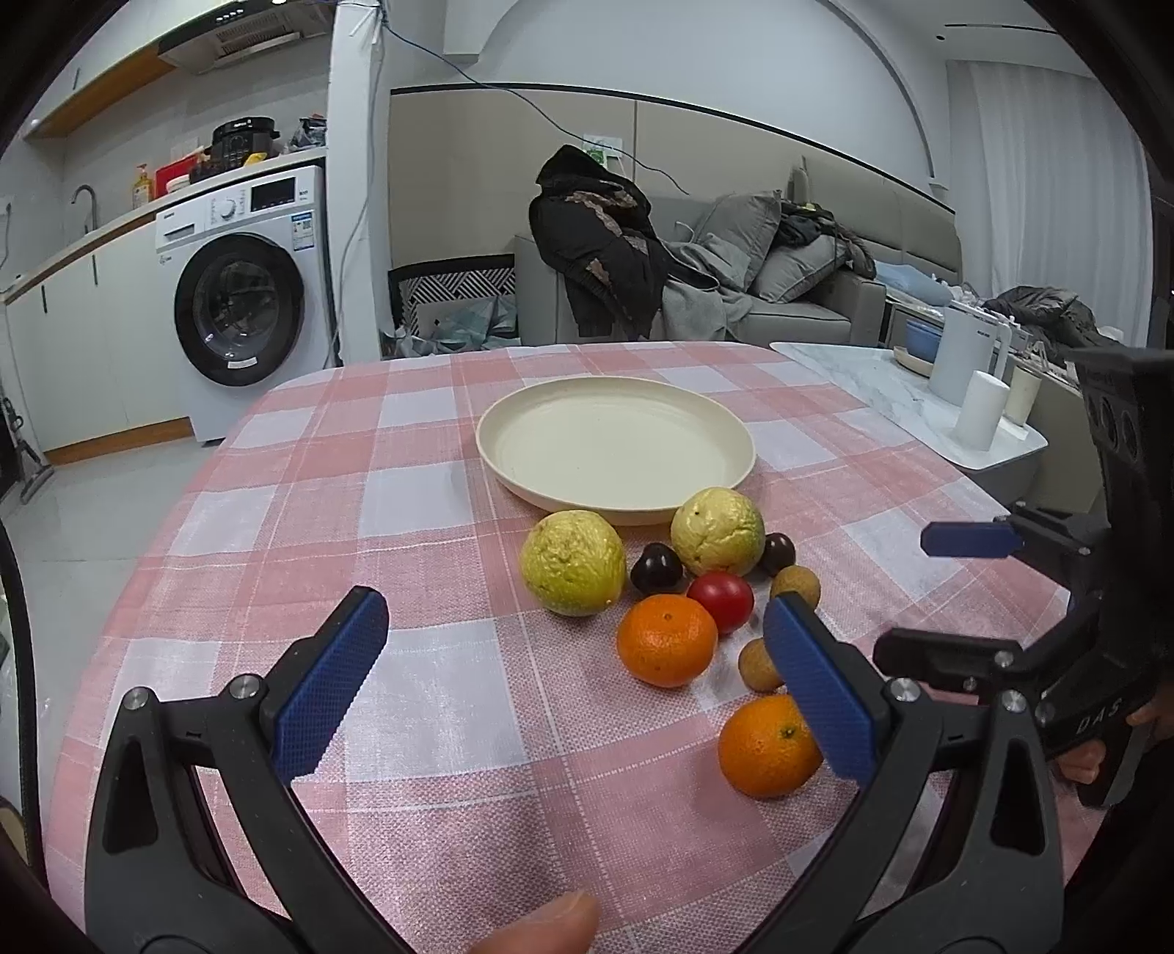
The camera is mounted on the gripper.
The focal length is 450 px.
- the yellow-green fruit located at (572,558) real width: 4.6 cm
- depth order the cream plate located at (621,448) vs the cherry tomato located at (723,594) - farther: the cream plate
- the cream plate located at (621,448)–the washing machine located at (242,249) distance: 130.3 cm
